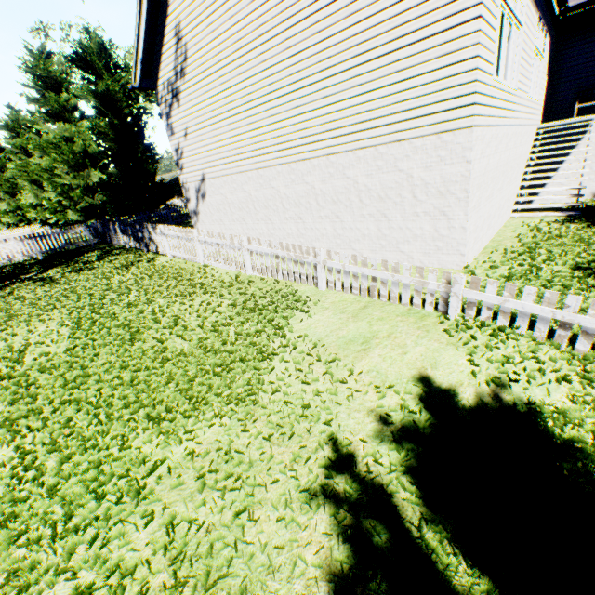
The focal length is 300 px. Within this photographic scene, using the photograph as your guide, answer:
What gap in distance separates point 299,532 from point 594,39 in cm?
1906

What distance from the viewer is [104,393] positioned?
13.0 feet

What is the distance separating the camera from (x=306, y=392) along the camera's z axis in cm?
363

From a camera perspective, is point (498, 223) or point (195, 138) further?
point (195, 138)

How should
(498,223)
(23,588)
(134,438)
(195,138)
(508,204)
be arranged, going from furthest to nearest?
(195,138), (508,204), (498,223), (134,438), (23,588)

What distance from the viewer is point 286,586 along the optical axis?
6.60ft

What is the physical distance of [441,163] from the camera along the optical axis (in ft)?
18.7

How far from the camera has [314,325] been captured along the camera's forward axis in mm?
4934

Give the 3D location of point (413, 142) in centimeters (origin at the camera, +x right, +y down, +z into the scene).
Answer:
(229, -306, 589)

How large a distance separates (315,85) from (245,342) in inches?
236

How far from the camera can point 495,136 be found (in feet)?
21.4

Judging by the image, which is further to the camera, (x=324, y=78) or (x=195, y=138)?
(x=195, y=138)

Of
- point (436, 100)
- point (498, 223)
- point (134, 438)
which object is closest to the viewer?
point (134, 438)

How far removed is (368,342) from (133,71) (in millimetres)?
11867

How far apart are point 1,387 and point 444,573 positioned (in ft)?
19.6

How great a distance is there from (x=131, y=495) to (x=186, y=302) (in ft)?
15.2

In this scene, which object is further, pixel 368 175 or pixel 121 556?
pixel 368 175

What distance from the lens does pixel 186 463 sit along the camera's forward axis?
2.93 metres

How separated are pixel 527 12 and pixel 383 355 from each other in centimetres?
942

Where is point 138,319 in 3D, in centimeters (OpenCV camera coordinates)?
(-327, 45, 613)

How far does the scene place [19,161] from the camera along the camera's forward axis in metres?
32.5

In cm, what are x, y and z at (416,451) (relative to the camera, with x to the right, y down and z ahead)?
(113, 146, 283)

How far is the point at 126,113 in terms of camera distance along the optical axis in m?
19.3
